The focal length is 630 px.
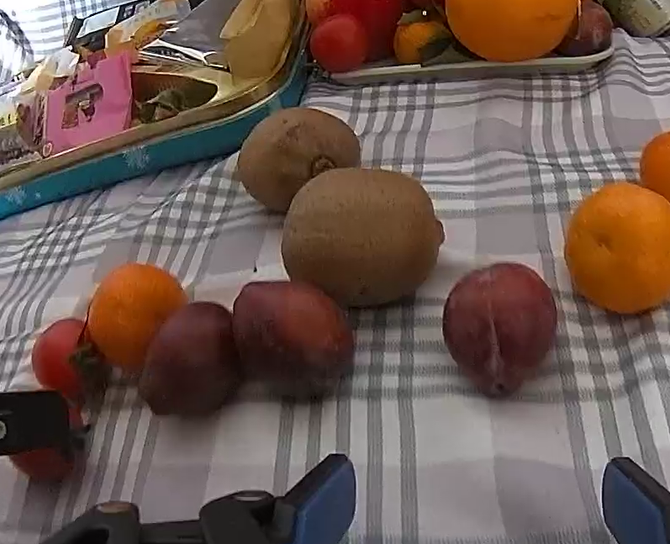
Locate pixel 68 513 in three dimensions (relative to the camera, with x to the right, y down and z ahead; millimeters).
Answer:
(-106, 87, 212)

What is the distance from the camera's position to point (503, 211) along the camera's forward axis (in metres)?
0.261

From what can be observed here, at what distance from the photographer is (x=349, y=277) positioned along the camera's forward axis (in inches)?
8.66

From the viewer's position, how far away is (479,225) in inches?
10.17

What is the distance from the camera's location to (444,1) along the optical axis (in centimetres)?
33.7

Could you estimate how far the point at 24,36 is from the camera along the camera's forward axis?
530 millimetres

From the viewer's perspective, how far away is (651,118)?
28.8 centimetres

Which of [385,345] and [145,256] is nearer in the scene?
[385,345]

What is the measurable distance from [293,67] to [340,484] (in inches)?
11.76

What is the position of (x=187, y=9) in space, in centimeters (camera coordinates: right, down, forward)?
(-12.6, -20.6, 46.2)

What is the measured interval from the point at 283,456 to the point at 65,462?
0.292 feet

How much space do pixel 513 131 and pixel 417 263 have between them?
119 millimetres

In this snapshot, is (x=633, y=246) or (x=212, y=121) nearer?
(x=633, y=246)

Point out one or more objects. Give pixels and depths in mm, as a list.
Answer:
- kiwis [362,235]: 218 mm

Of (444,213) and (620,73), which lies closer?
(444,213)

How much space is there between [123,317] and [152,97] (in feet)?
0.630

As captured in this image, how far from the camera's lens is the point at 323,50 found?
355 millimetres

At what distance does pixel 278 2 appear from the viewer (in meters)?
0.382
